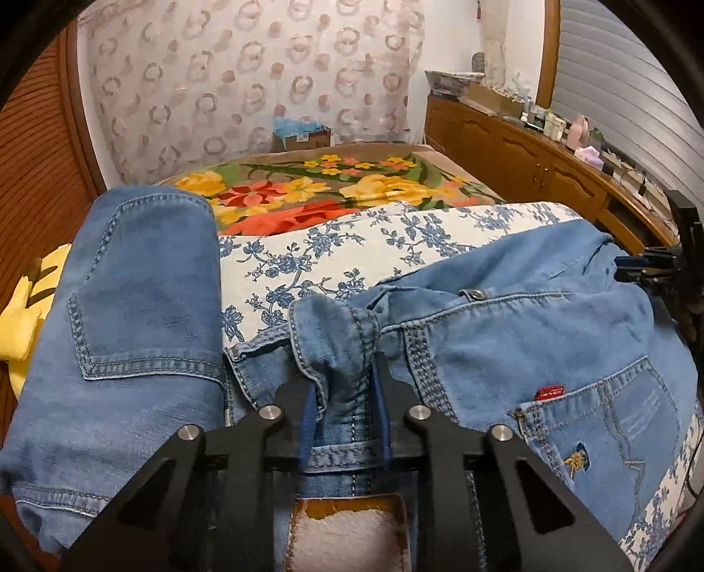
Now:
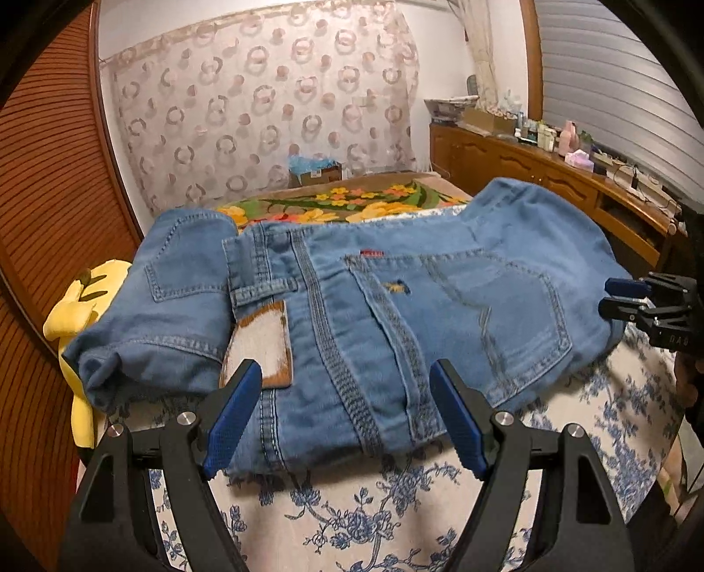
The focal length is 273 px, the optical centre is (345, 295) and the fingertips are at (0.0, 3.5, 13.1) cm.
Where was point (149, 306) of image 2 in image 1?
[78, 387]
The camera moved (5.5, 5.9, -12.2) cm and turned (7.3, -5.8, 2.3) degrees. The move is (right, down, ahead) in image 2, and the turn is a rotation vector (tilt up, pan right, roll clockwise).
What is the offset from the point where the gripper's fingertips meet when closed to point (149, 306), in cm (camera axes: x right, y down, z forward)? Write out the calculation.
Same point in image 1: (78, 387)
Lens distortion: too large to triangulate
Depth by eye ≈ 20.0 cm
Right of the camera ≈ -17.7 cm
Down from the camera ≈ 1.0 cm
From the fingertips = (right, down, depth) - fingertips = (-17.7, 1.0, 20.0) - (0.0, 3.5, 13.1) = (-17.7, -2.5, 6.9) cm
Would closing now pinch that exact spot? no
